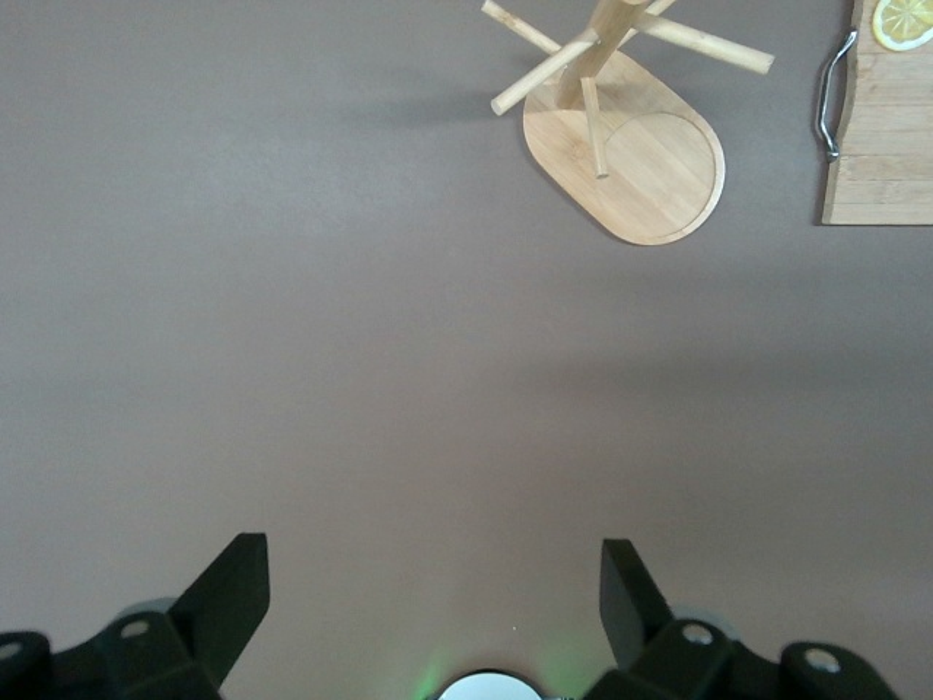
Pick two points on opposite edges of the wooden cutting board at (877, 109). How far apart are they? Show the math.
True span ≈ 16.4 cm
Edge pixels: (877, 44), (877, 223)
Span in the image = 223 − 44 = 179 px
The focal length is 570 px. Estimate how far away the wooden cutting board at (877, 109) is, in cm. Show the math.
Distance = focal length × true span ÷ span in the image = 570 × 16.4 ÷ 179 = 52.2 cm
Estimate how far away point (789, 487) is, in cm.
64.1
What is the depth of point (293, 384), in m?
0.633
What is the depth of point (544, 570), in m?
0.679
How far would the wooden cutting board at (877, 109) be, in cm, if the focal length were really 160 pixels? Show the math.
Distance = focal length × true span ÷ span in the image = 160 × 16.4 ÷ 179 = 14.7 cm
